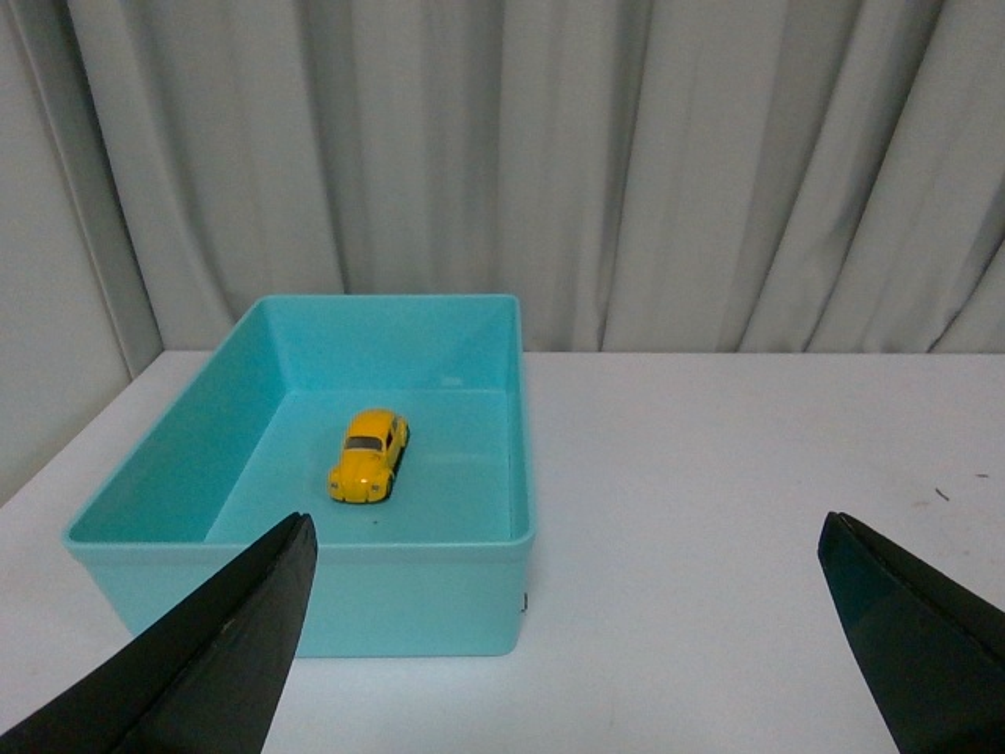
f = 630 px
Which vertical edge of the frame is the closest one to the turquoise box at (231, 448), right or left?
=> left
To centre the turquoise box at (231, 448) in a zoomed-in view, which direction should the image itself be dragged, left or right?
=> right
